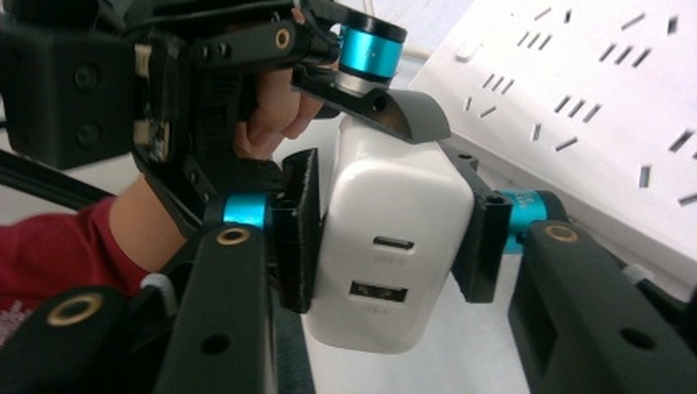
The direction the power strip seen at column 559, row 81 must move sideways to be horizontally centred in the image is left.
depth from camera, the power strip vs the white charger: farther
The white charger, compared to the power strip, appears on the left side in the image.
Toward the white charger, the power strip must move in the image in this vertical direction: down.
